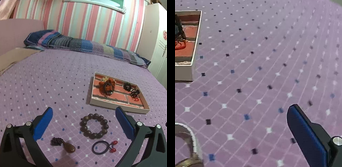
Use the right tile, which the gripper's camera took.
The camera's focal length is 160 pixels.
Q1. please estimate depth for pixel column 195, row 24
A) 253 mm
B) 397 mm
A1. B

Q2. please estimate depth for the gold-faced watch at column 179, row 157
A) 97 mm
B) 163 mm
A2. B

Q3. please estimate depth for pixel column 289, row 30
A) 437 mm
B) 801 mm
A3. A

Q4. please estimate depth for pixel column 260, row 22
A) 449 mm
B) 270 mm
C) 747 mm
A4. A

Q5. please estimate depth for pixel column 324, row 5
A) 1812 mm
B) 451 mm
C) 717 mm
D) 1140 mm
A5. C

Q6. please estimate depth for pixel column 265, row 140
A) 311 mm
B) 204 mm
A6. B

